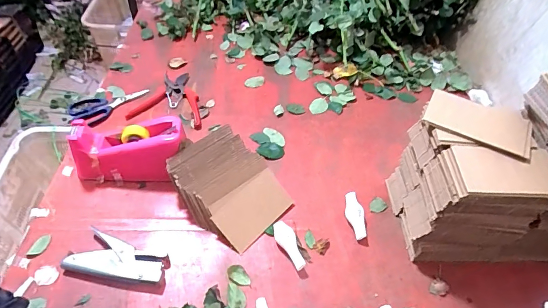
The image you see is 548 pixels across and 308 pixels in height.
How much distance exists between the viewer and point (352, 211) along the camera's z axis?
62.5cm

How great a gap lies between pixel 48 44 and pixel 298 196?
2120mm

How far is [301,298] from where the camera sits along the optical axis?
55.3cm

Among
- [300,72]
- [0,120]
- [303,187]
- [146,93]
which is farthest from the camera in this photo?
[0,120]

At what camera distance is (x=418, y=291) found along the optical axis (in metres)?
0.566

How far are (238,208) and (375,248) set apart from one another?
0.816 ft

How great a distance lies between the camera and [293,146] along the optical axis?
76.4cm

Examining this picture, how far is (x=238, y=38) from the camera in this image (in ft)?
3.259

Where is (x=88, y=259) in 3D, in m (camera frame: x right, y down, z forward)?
(-0.286, 0.163, 0.544)

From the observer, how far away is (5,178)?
1.156 m

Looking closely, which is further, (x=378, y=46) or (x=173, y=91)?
(x=378, y=46)

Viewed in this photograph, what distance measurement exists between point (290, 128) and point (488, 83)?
1.640 feet

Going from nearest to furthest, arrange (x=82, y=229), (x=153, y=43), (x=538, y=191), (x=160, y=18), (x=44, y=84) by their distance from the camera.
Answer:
(x=538, y=191) → (x=82, y=229) → (x=160, y=18) → (x=153, y=43) → (x=44, y=84)

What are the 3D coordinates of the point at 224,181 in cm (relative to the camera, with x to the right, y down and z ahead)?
(-9.1, 5.1, 64.2)

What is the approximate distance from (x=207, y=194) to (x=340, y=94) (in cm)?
43.1

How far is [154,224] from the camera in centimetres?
61.7

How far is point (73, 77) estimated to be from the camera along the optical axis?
6.597 ft

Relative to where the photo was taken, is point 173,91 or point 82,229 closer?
point 82,229

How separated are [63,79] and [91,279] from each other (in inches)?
71.17

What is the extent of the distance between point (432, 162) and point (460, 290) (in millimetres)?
222

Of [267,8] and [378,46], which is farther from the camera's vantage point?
[267,8]

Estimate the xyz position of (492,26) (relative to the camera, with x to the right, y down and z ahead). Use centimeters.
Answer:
(52.0, -30.4, 84.0)

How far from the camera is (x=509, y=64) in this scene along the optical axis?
78.5cm
